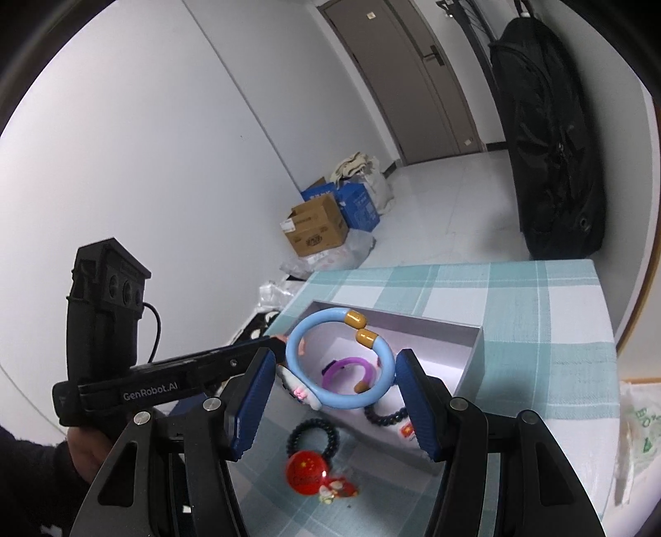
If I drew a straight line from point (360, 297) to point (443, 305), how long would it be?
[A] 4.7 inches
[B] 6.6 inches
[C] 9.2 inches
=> A
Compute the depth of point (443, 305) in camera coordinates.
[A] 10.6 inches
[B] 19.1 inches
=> A
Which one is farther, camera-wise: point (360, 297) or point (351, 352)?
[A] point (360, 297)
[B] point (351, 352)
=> A
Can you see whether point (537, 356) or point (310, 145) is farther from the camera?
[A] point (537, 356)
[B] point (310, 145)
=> B
